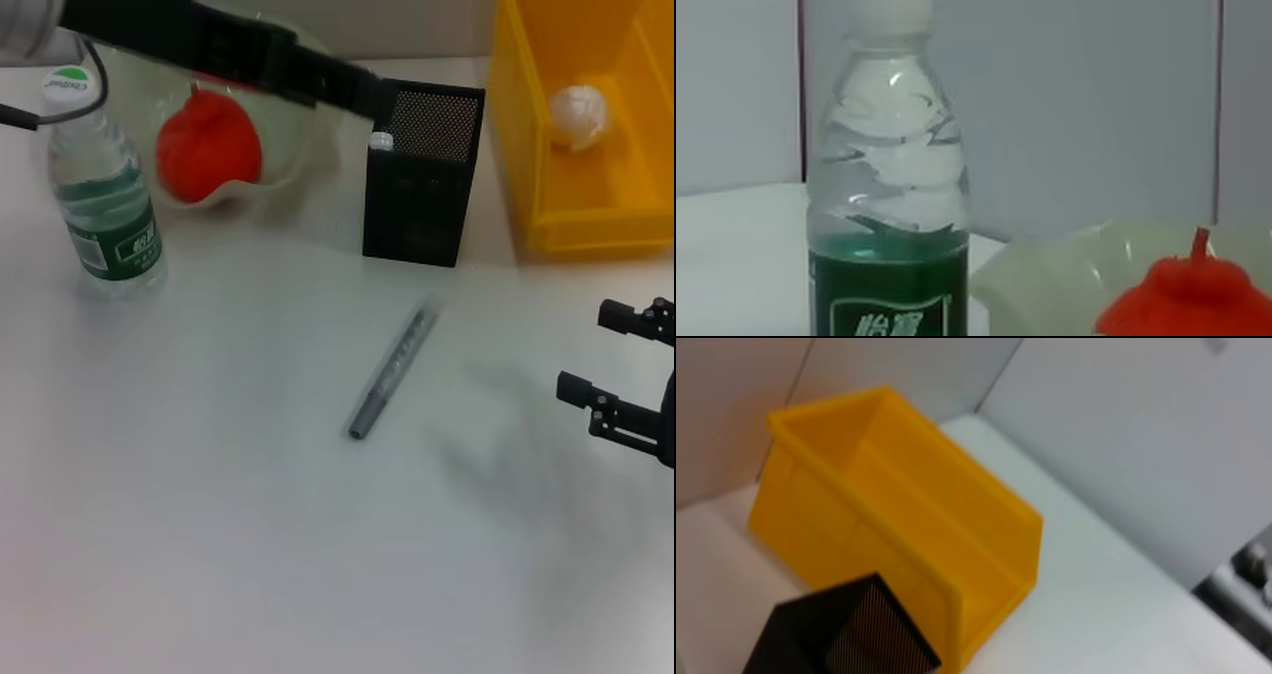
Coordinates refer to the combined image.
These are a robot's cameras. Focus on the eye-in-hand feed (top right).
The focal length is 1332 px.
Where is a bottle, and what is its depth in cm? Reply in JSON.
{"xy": [891, 246], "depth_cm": 47.1}
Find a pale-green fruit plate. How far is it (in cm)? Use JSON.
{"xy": [1068, 297], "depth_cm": 59.2}
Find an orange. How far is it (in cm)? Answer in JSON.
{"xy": [1200, 321], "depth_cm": 49.5}
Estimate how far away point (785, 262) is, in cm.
79.0
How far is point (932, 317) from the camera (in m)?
0.479
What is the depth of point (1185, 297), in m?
0.502
